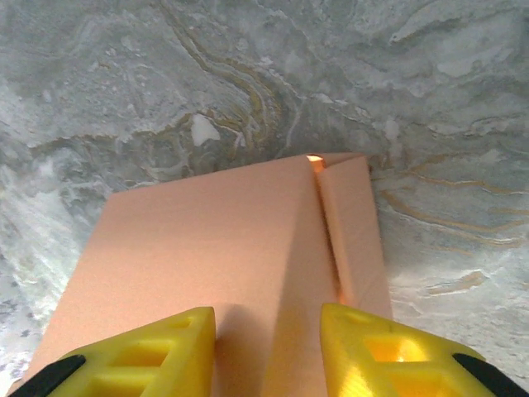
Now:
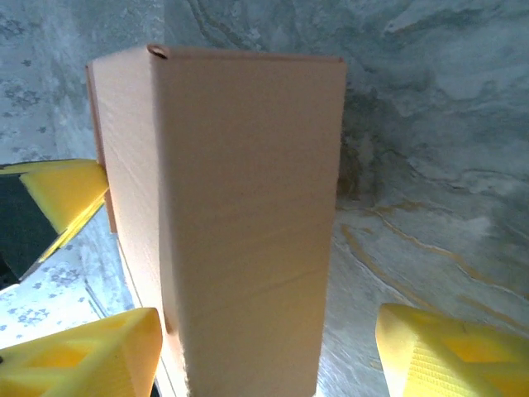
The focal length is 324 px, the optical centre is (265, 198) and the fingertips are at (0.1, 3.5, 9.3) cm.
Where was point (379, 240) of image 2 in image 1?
[417, 192]
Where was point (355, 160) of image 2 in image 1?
[384, 138]
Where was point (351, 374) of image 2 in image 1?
[413, 309]
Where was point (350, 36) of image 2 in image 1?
[362, 49]
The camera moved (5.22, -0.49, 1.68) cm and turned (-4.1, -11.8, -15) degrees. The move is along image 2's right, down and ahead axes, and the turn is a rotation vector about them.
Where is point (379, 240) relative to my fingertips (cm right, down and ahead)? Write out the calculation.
Same point in image 1: (417, 192)
Lens distortion: small
Corrected for the turn = (417, 192) rotated by (4.1, 11.8, 15) degrees = (507, 221)
Disparity in x = 507 - 379 = 128 px
Pixels from centre = 507 - 265 = 242 px
Depth = (focal length * move right - pixels from centre * move ahead) / disparity = (324 * 5.22 - 242 * 1.68) / 128 = (1691.28 - 406.56) / 128 = 1284.72 / 128 = 10.0 cm
Right of the camera = (x - centre x) * depth / focal length = (379 - 265) * 10.0 / 324 = 3.5 cm
Down from the camera = (y - centre y) * depth / focal length = (240 - 198) * 10.0 / 324 = 1.3 cm
Offset = (right, down, depth) - fingertips = (3.5, 1.3, 10.0) - (0.1, 3.5, 9.3) = (3.4, -2.2, 0.7) cm
Between the fingers? no
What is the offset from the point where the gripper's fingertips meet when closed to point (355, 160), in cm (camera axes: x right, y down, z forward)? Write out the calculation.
Same point in image 1: (384, 138)
Lens distortion: small
Corrected for the turn = (384, 138) rotated by (4.1, 11.8, 15) degrees = (486, 152)
Disparity in x = 486 - 355 = 131 px
Pixels from centre = 486 - 265 = 221 px
Depth = (focal length * move right - pixels from centre * move ahead) / disparity = (324 * 5.22 - 221 * 1.68) / 131 = (1691.28 - 371.28) / 131 = 1320 / 131 = 10.1 cm
Right of the camera = (x - centre x) * depth / focal length = (355 - 265) * 10.1 / 324 = 2.8 cm
Down from the camera = (y - centre y) * depth / focal length = (160 - 198) * 10.1 / 324 = -1.2 cm
Offset = (right, down, depth) - fingertips = (2.8, -1.2, 10.1) - (0.1, 3.5, 9.3) = (2.7, -4.7, 0.8) cm
Between the fingers? no
